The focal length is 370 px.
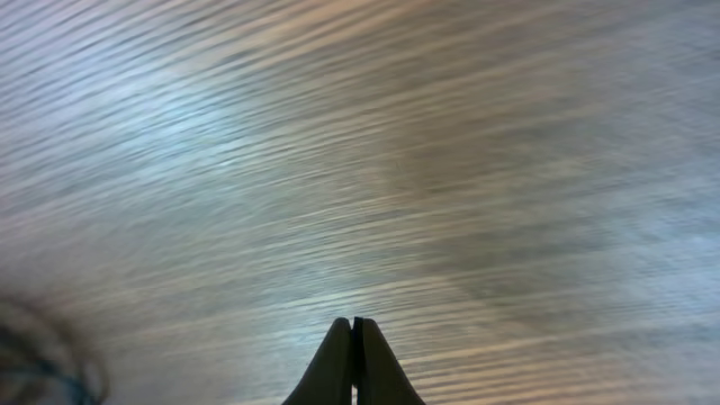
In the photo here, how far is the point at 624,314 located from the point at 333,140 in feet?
0.380

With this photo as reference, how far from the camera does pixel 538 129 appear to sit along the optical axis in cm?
10.8

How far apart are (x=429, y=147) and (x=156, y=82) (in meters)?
0.092

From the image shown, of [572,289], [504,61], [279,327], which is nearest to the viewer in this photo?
[504,61]

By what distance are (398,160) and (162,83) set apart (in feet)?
0.270

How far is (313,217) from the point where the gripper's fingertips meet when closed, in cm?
4.7

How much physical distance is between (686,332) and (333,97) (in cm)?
14.2

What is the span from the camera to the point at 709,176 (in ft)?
0.346

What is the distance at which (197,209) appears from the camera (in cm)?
13.5

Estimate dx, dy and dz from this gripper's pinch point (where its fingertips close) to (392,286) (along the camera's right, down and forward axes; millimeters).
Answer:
(13, -4, 39)

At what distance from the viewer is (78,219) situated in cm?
14.5

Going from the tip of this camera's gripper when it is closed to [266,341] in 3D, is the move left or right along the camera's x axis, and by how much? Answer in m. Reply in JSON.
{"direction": "left", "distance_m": 0.037}

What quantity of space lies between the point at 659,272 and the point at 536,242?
0.133 ft

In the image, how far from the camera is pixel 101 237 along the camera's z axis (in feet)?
0.479

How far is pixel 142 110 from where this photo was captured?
0.125 meters

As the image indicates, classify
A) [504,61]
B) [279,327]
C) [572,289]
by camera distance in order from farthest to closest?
[279,327] > [572,289] > [504,61]

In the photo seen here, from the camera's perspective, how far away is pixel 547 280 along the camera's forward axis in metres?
0.124

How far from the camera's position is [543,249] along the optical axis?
0.395ft

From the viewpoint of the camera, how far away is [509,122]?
109mm

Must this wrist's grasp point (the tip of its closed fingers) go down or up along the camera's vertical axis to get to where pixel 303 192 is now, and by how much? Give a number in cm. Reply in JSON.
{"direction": "up", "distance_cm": 3.8}

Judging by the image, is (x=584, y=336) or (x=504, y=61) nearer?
(x=504, y=61)

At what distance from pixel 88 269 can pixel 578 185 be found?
0.622ft

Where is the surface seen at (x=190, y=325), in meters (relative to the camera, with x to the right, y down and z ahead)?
(-0.071, 0.053, 0.155)

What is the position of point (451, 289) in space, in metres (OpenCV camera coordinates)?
(0.034, 0.032, 0.130)

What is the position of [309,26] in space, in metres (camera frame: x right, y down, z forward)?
(-0.014, -0.052, 0.108)

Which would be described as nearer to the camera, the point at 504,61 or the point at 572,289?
the point at 504,61
